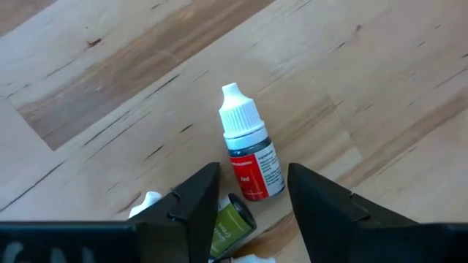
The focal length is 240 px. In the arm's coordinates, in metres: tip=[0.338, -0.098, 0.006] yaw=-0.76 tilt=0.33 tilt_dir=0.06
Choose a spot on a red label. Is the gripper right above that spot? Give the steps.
Red label: at (249, 177)
Going straight down, the gripper lands at: (257, 175)
Offset right in the picture ~ -0.008 m
Offset up in the picture ~ 0.004 m
Picture right, in the arm's axes = (cos(yaw), sin(yaw)) = (cos(-0.76), sin(-0.76)) = (0.725, -0.689)
Picture up, in the arm's axes = (-sin(yaw), cos(yaw)) = (0.689, 0.725)
Move = offset right * picture right + offset up * picture up = -0.008 * (0.725, -0.689) + 0.004 * (0.689, 0.725) = (-0.003, 0.008) m
Goal = tip + move = (0.338, -0.098) + (-0.003, 0.008) = (0.335, -0.090) m
Length of the move = sqrt((-0.003)**2 + 0.008**2) = 0.009 m
Lined up (within 0.02 m)? 0.009 < 0.02, so yes
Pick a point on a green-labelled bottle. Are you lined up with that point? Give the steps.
Green-labelled bottle: at (230, 226)
Going straight down, the gripper lands at: (257, 175)
Offset right in the picture ~ -0.015 m
Offset up in the picture ~ -0.019 m
Picture right, in the arm's axes = (cos(yaw), sin(yaw)) = (cos(-0.76), sin(-0.76)) = (0.725, -0.689)
Picture up, in the arm's axes = (-sin(yaw), cos(yaw)) = (0.689, 0.725)
Move = offset right * picture right + offset up * picture up = -0.015 * (0.725, -0.689) + (-0.019) * (0.689, 0.725) = (-0.024, -0.003) m
Goal = tip + move = (0.338, -0.098) + (-0.024, -0.003) = (0.314, -0.101) m
Length of the move = sqrt((-0.024)**2 + (-0.003)**2) = 0.024 m
Lined up (within 0.02 m)? 0.024 >= 0.02, so no
